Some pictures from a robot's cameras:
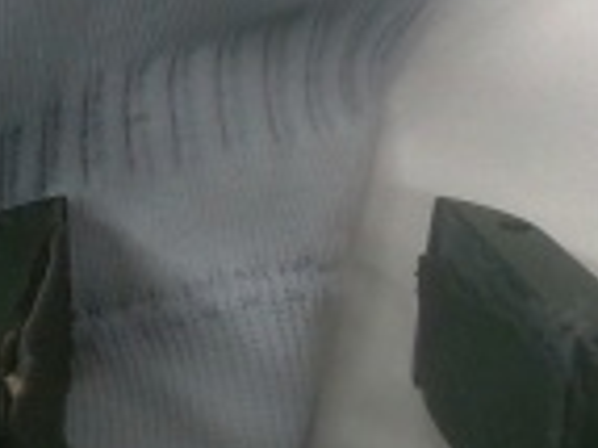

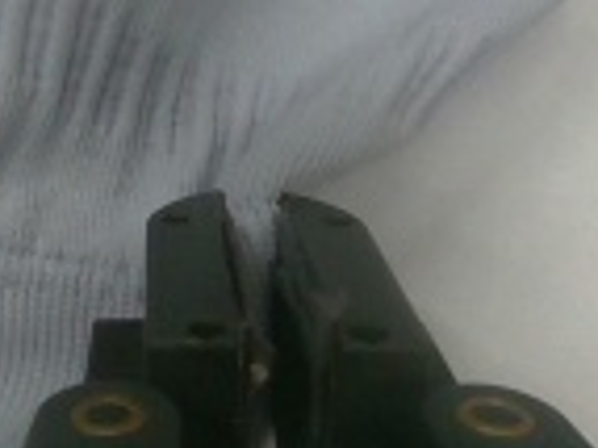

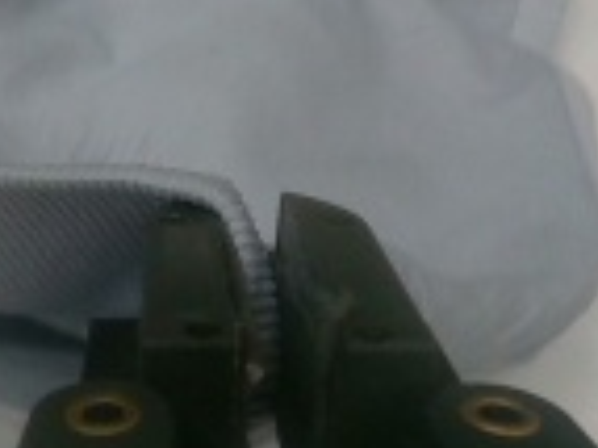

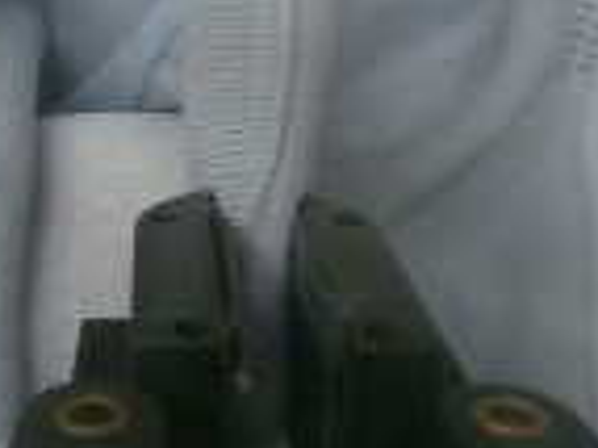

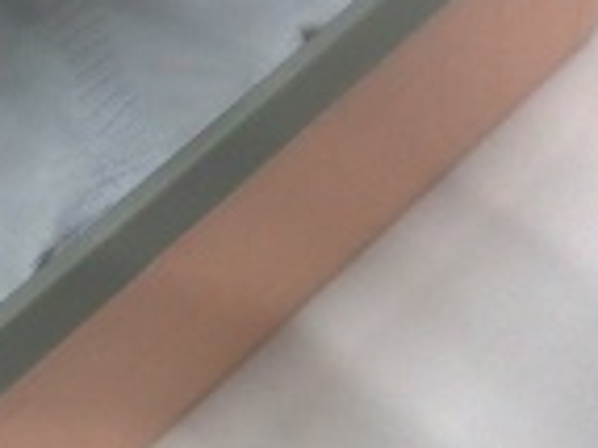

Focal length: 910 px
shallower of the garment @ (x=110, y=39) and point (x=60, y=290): point (x=60, y=290)
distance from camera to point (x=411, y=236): 244 millimetres
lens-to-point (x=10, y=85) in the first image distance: 82 millimetres
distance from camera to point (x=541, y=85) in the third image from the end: 242 millimetres
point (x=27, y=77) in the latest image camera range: 236 millimetres
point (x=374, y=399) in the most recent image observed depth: 221 millimetres
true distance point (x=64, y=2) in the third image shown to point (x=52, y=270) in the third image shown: 114 millimetres
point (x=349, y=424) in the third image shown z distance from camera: 80 millimetres
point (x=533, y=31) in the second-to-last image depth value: 196 millimetres
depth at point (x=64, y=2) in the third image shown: 222 millimetres
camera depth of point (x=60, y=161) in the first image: 92 millimetres
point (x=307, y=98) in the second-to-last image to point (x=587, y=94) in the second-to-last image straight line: 97 millimetres
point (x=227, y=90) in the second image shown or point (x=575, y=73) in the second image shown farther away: point (x=575, y=73) in the second image shown
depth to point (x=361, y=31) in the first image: 101 millimetres
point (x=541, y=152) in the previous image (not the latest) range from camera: 192 millimetres
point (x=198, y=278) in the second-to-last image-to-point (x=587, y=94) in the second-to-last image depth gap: 107 millimetres
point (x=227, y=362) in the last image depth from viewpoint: 222 millimetres
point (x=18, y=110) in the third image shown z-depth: 200 millimetres
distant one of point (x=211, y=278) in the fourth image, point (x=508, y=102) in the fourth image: point (x=508, y=102) in the fourth image
